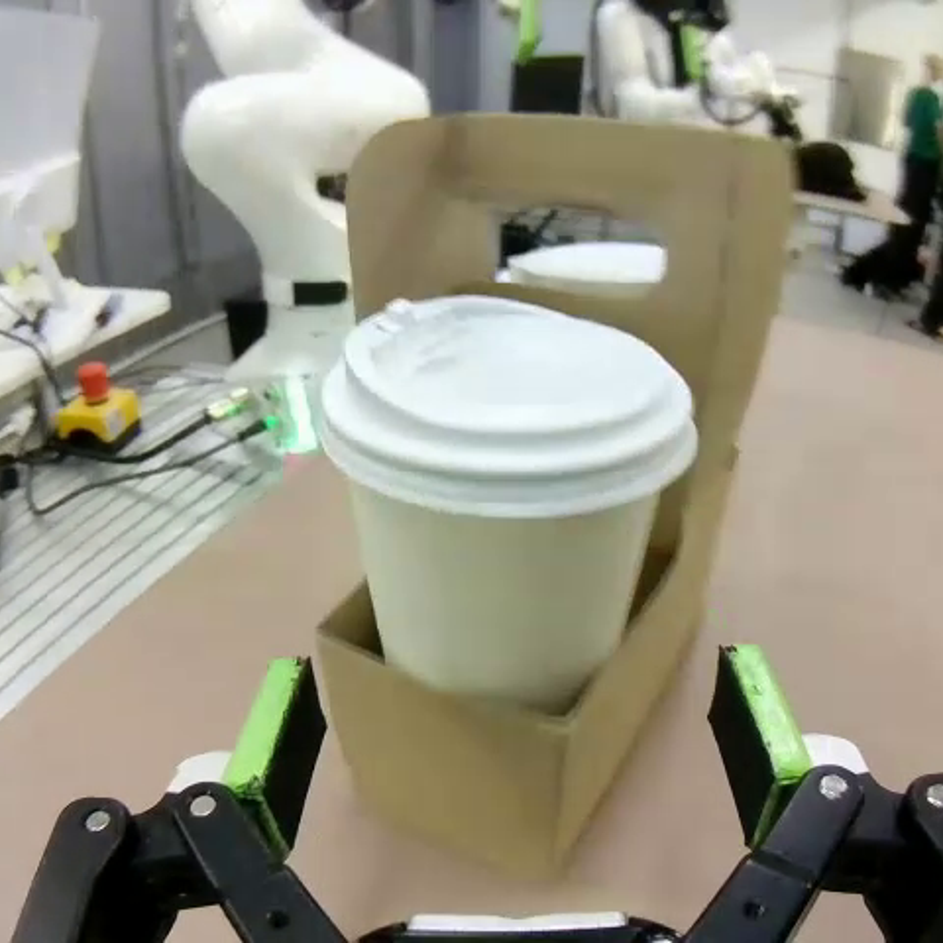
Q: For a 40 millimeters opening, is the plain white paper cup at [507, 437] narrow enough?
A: No
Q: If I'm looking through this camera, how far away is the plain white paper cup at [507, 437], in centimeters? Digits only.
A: 13.7
